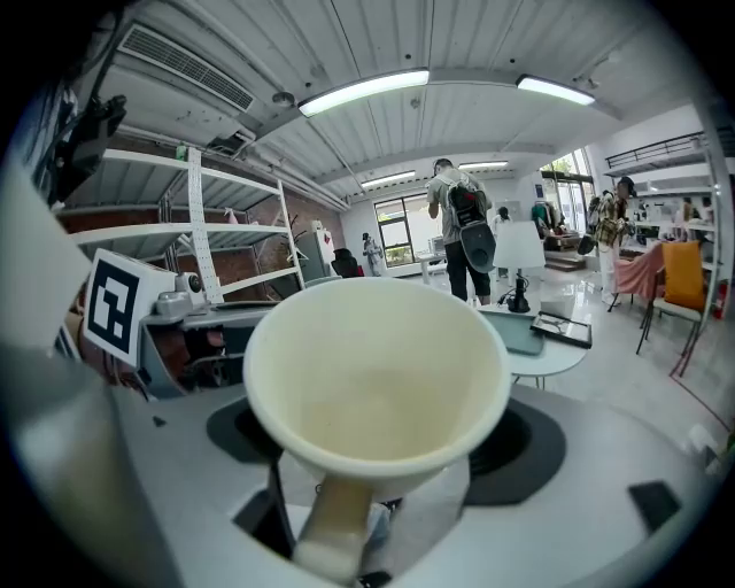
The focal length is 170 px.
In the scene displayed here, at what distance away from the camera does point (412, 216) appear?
16.821 ft

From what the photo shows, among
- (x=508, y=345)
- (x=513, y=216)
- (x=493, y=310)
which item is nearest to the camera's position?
(x=508, y=345)

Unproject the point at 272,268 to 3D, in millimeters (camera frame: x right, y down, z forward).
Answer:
(-1408, -330, 2227)

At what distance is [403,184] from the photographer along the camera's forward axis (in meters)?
4.691

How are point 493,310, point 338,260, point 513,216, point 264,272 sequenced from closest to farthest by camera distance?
point 493,310
point 264,272
point 338,260
point 513,216

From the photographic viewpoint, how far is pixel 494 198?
400.2cm

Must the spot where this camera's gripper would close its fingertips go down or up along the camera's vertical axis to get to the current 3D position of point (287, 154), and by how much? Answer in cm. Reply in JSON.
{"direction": "up", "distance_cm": 228.9}

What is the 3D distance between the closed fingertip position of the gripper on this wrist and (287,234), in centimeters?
192.8

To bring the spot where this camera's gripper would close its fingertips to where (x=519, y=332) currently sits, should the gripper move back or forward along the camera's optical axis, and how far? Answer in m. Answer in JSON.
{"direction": "forward", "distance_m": 0.362}

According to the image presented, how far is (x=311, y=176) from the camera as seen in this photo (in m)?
3.191

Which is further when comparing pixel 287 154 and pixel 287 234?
pixel 287 154

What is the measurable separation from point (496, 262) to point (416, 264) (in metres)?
4.793

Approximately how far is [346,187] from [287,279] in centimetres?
369.1

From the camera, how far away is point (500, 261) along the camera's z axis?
58.6 cm

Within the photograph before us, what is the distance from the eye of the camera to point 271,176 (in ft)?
7.117

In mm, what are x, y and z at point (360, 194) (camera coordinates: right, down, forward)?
(-389, -2967, 4880)

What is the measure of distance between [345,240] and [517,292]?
208.52 inches

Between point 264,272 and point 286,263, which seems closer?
point 264,272

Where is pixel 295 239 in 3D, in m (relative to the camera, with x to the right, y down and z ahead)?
(-1.006, -0.681, 2.099)

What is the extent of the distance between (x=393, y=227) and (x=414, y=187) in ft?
4.567

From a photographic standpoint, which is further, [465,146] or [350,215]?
[350,215]

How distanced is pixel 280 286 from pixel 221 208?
121.6 centimetres

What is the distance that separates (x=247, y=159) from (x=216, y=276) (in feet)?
4.688

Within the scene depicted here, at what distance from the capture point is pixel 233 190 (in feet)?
3.894

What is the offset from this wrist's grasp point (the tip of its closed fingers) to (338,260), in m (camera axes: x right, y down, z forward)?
(-0.497, -0.512, 2.366)

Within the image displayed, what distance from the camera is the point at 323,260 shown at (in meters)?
2.516

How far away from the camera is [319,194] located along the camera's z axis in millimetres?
3424
